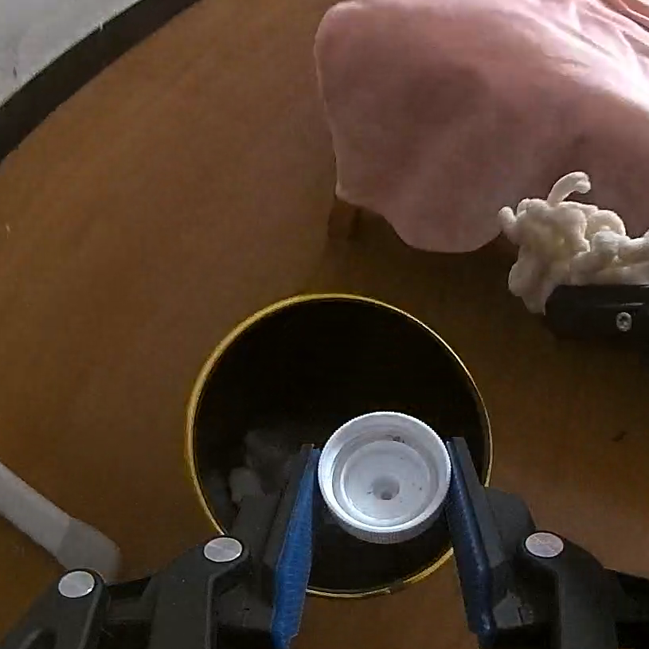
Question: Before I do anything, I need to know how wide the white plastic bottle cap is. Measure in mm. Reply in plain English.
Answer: The real-world width of the white plastic bottle cap is close to 29 millimetres.

